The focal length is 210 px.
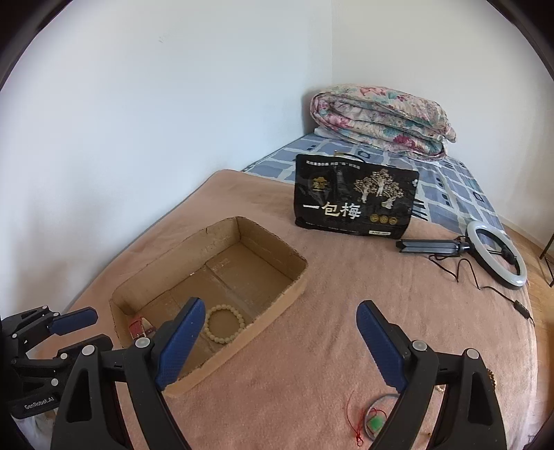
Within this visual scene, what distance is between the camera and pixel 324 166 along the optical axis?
1.187ft

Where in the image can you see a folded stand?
(495,258)

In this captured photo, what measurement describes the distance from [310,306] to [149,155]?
456 mm

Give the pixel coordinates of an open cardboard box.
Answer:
[294,291]

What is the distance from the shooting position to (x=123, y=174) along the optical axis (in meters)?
0.35

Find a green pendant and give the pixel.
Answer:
(374, 421)

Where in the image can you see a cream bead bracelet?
(226, 324)

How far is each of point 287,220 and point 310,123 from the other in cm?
90.1

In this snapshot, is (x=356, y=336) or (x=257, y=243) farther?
(x=257, y=243)

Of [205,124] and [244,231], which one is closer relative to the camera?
[244,231]

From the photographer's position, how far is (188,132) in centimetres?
46.3

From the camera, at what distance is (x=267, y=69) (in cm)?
60.5

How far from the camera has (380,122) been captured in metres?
0.83

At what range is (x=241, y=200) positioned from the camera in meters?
0.52

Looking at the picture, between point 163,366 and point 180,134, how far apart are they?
1.753 feet

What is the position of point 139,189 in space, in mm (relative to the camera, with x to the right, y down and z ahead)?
(-318, -115, 401)

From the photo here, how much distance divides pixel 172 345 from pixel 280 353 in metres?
0.21

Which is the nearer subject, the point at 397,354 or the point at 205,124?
the point at 397,354

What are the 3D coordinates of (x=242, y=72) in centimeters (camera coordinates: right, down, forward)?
(-11.5, -54.0, 52.0)

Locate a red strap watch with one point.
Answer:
(139, 327)

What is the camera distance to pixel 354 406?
7.35 inches

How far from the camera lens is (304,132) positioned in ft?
3.45

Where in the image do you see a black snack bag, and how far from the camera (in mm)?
(357, 201), 382 mm
